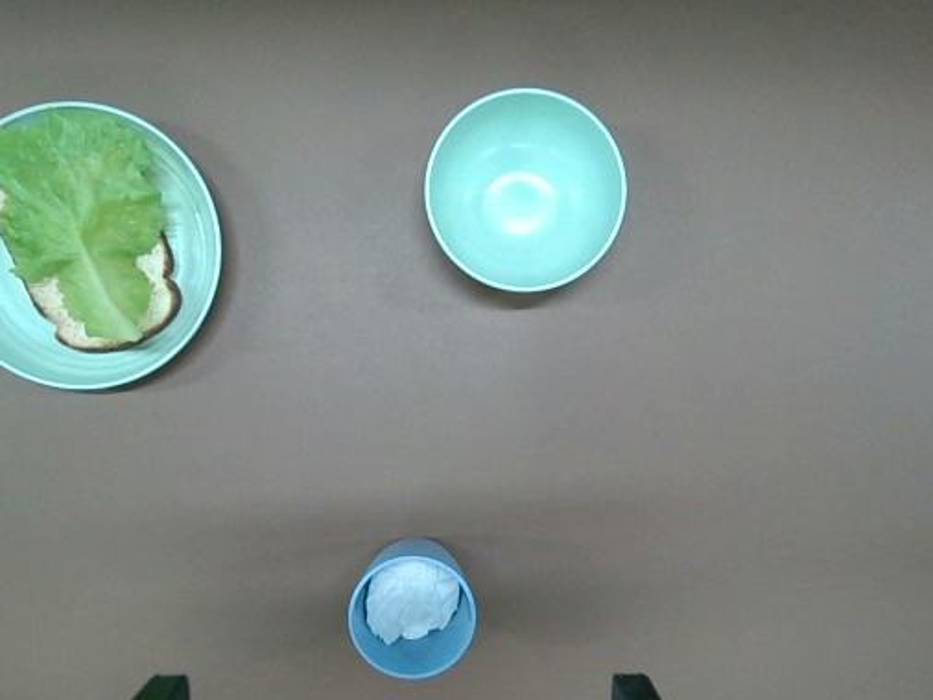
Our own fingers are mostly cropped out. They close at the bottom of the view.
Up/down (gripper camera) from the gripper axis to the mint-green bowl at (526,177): Up.
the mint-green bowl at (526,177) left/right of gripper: Right.
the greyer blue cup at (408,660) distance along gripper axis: 30.3 cm.
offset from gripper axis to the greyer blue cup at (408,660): Left by 1.7 cm; down by 12.5 cm.
